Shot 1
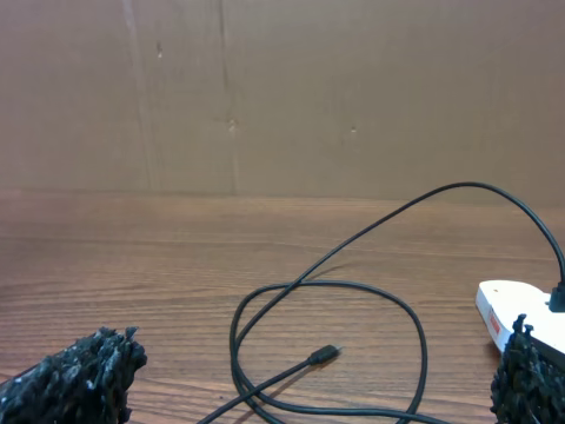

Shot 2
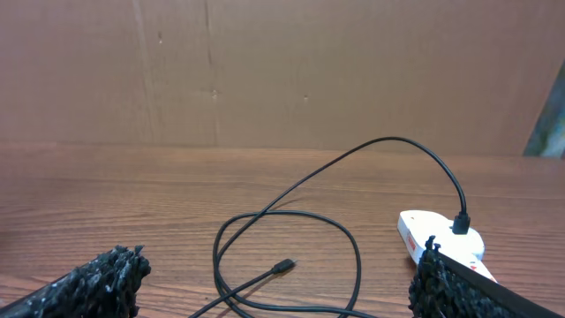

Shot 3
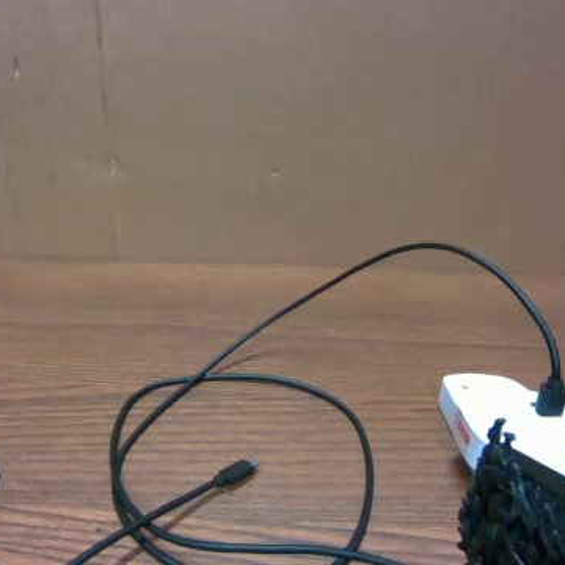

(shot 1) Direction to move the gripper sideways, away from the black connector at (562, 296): left.
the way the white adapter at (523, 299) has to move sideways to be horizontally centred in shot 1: left.
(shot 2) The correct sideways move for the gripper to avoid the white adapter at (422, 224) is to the left.
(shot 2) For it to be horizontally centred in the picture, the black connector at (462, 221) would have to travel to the left.
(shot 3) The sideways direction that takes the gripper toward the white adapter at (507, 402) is right.
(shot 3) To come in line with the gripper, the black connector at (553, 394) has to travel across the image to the left.
